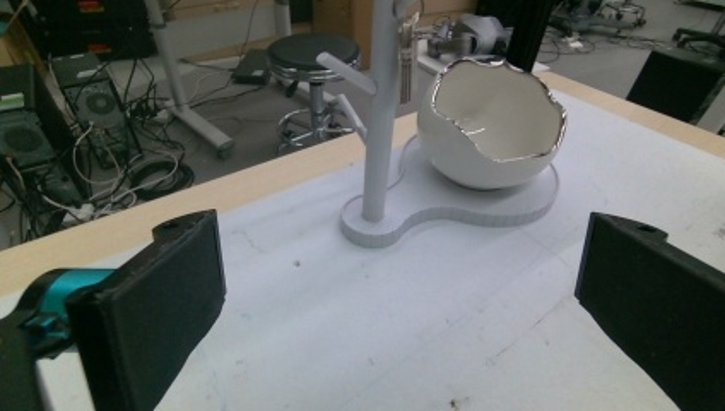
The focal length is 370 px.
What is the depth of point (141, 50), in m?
2.281
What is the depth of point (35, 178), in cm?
118.1
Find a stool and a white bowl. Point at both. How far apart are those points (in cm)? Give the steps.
Stool: pixel (293, 52), depth ≈ 121.0 cm
White bowl: pixel (491, 115), depth ≈ 39.2 cm
Gap in the image plane ≈ 54.5 cm
Depth gap = 121.0 − 39.2 = 81.8 cm
Total distance = √(gap in the image plane² + depth gap²) = √(54.5² + 81.8²) = 98.3 cm
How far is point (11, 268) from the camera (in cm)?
31.3
